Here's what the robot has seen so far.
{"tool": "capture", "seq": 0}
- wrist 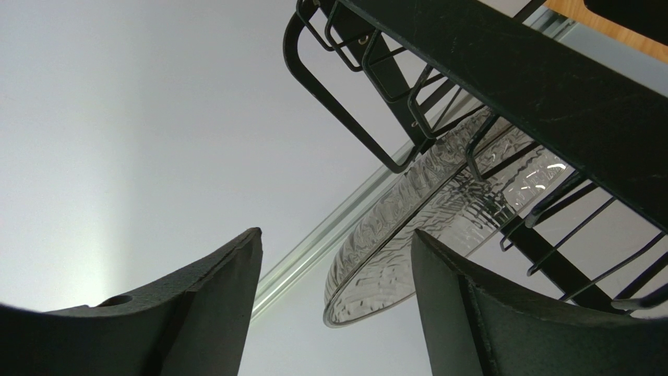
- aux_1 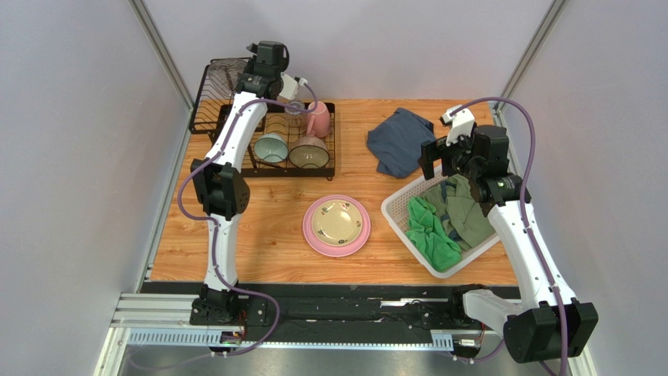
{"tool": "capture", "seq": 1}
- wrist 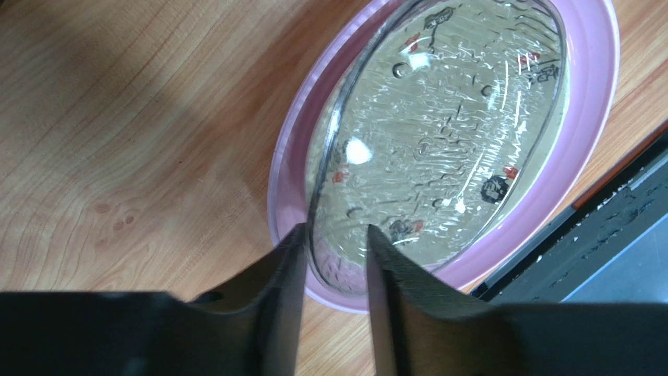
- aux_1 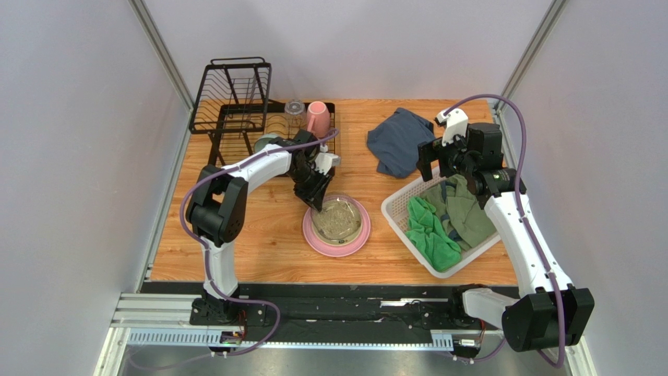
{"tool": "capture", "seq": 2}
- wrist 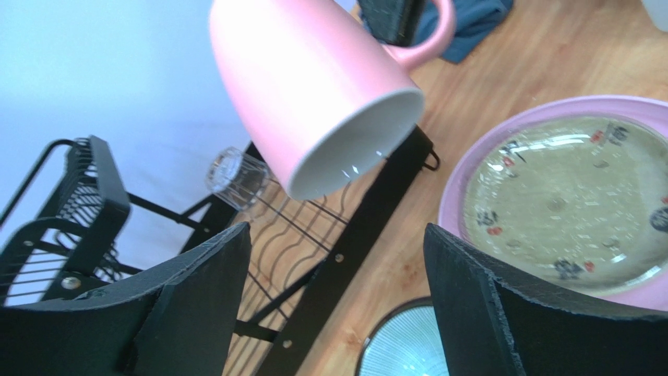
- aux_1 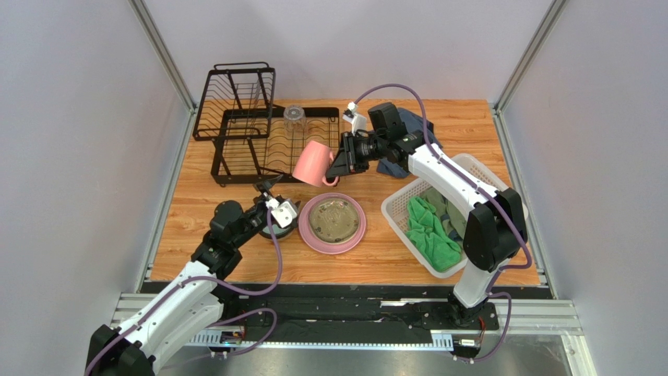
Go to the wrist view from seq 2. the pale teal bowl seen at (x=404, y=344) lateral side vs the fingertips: Right.
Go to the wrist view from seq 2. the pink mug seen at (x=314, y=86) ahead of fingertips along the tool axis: 3.9 centimeters.
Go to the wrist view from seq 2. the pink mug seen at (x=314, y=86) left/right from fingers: Left 0.9 centimeters.
